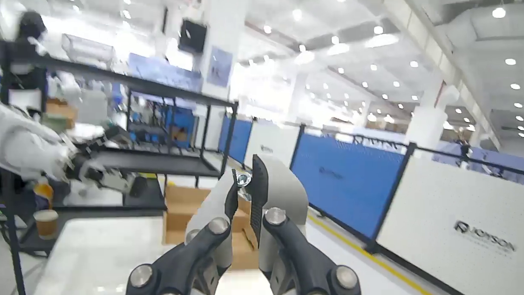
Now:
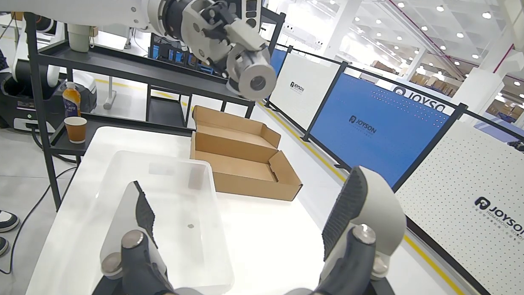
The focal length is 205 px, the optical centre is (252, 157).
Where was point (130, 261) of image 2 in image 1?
on the gripper
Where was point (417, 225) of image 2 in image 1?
[410, 262]
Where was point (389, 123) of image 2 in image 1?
[356, 169]
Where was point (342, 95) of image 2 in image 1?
[309, 150]
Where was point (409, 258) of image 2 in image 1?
out of view
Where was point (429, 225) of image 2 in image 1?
[422, 262]
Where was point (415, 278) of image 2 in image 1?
out of view
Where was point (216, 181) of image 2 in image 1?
hidden
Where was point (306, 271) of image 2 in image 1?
out of view
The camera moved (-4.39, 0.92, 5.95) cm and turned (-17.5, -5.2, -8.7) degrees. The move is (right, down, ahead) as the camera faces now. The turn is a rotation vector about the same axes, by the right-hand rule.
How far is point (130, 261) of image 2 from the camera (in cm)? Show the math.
Same point in image 1: it moves with the camera, so can't triangulate
Estimated depth ~ 6.8 cm
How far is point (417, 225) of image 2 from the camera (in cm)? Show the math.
Same point in image 1: (410, 262)
Lens distortion: too large to triangulate
Estimated depth ~ 174.1 cm
